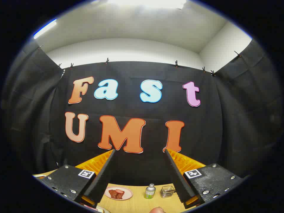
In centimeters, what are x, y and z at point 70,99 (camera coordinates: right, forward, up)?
(-73.0, 79.8, 9.4)

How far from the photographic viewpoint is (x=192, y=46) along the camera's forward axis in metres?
1.81

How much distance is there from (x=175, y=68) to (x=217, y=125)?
0.82 m

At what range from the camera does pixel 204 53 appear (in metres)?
1.79

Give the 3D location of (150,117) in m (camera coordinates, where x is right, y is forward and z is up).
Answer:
(0.069, 0.735, -0.094)

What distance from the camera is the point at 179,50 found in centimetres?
186.5

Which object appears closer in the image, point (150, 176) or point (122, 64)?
point (150, 176)

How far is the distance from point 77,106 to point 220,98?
1.49 metres

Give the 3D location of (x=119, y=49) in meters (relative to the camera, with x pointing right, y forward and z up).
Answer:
(-0.437, 1.600, 1.300)

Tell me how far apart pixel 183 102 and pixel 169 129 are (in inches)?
11.85

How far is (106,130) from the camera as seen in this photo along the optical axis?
69.2 centimetres

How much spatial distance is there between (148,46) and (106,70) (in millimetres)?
1459

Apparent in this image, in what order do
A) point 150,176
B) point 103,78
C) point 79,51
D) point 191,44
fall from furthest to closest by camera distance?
point 191,44
point 79,51
point 103,78
point 150,176

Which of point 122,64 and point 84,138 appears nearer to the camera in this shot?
point 84,138

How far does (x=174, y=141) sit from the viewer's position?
2.250 ft

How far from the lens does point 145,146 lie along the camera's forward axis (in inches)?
26.23

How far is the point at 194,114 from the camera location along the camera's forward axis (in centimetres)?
76.5

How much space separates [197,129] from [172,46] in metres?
2.28

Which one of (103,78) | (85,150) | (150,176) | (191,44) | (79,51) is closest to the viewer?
(150,176)

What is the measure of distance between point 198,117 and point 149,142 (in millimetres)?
507

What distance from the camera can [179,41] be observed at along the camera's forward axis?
1.75 meters

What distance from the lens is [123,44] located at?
1659 mm

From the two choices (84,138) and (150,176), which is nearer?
(150,176)
